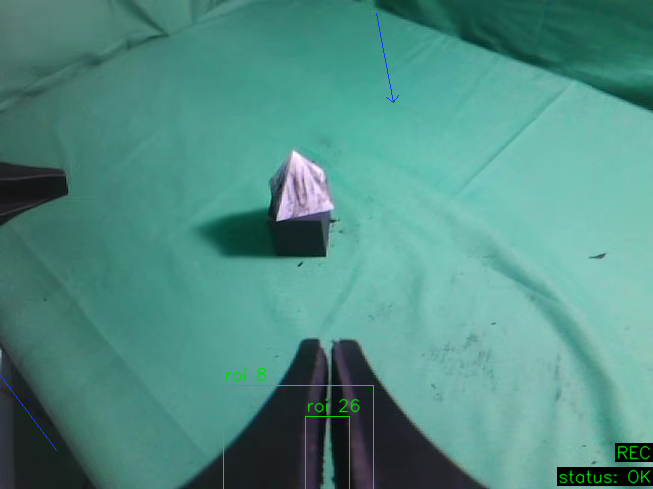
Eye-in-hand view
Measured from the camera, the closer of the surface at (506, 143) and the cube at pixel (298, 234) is the cube at pixel (298, 234).
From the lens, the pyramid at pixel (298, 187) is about 500 millimetres away.
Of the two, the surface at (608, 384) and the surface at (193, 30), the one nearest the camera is the surface at (608, 384).
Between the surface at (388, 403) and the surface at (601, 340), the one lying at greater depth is the surface at (601, 340).
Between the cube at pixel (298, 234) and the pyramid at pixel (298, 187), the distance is 51 millimetres.
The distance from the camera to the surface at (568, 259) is 531 millimetres.
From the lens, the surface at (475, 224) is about 572 millimetres away.
